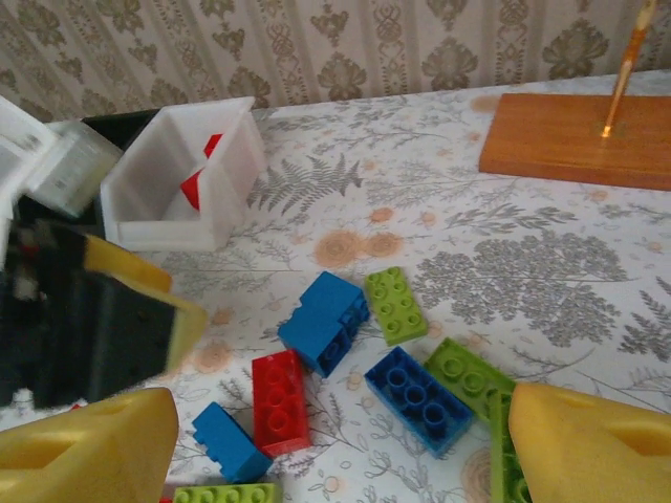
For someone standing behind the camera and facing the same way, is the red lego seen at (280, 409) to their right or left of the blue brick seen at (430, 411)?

left

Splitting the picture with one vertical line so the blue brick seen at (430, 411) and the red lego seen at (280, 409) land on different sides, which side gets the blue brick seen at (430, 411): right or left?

right

